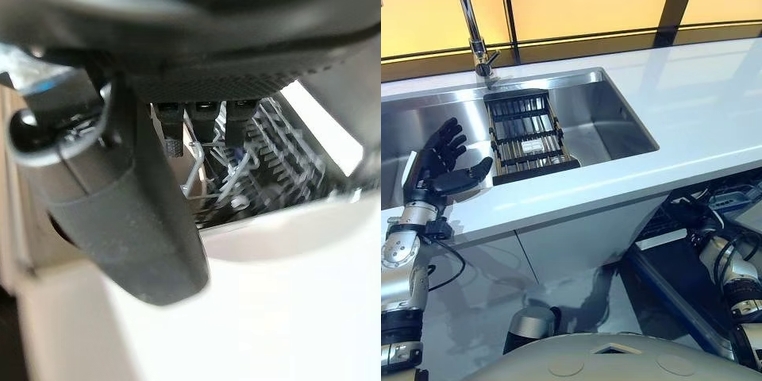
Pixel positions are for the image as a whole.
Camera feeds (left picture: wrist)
> Pick the nearer of the spot at pixel (90, 32) and the spot at pixel (182, 252).
the spot at pixel (90, 32)
> Estimate the camera's range to the spot at pixel (122, 274). A rough figure will do. Say it as you would aloud.
seven centimetres
> Would you say the spot at pixel (67, 314) or the spot at pixel (102, 235) is farther from the camera?
the spot at pixel (67, 314)
> When you look at this picture and think about how far things are from the camera, which would you say is nearer, the spot at pixel (141, 32) or the spot at pixel (188, 94)?
the spot at pixel (141, 32)
> How distant is the spot at pixel (122, 274) from the spot at pixel (90, 32)? A rough figure will do. Say it as you would aloud.
six centimetres
> Report the point-to-point distance between the spot at pixel (182, 252) and the spot at pixel (67, 314). A rough figure will do. Say it as you would aloud.
thirteen centimetres
